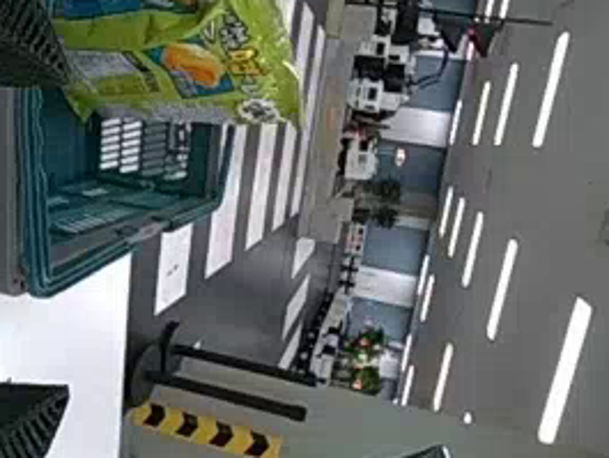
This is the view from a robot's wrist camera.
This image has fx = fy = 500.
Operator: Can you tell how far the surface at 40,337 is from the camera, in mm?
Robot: 501 mm.
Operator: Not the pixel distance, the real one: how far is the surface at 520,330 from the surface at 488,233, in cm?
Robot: 261.2 cm.
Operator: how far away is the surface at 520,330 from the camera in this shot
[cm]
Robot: 535.2 cm.
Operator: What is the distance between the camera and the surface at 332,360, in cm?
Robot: 970.6 cm.
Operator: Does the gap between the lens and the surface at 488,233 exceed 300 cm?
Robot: Yes.
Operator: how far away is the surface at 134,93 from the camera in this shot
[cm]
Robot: 41.3 cm.
